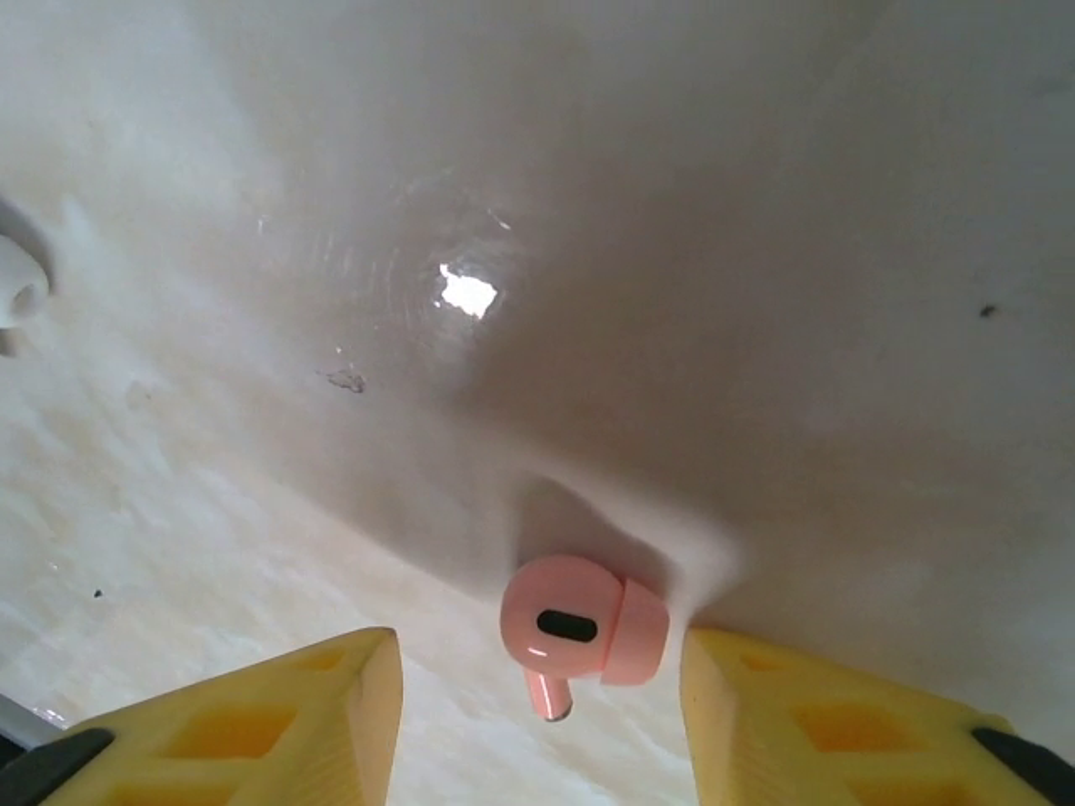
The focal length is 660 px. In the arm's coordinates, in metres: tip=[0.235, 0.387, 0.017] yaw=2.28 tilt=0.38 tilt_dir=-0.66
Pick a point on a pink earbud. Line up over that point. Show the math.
Pink earbud: at (573, 622)
Going straight down, the gripper lands at: (542, 659)
Gap right in the picture ≈ 0.005 m
Gap up in the picture ≈ 0.014 m
Picture right, in the arm's axes = (cos(yaw), sin(yaw)) = (cos(2.28), sin(2.28)) = (-0.651, 0.759)
Picture up, in the arm's axes = (-sin(yaw), cos(yaw)) = (-0.759, -0.651)
Move = gap right × picture right + gap up × picture up = 0.005 × (-0.651, 0.759) + 0.014 × (-0.759, -0.651) = (-0.014, -0.005) m
Target = tip + move = (0.235, 0.387) + (-0.014, -0.005) = (0.221, 0.382) m
Distance to move = √((-0.014)² + (-0.005)²) = 0.015 m
Lined up before the move (within 0.02 m)? 0.015 < 0.02, so yes
